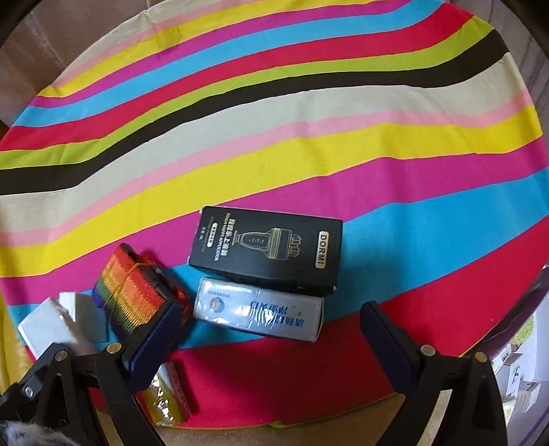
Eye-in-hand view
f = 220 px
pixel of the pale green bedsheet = not in frame
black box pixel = (270, 249)
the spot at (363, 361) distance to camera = 0.110 m
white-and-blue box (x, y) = (259, 310)
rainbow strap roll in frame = true
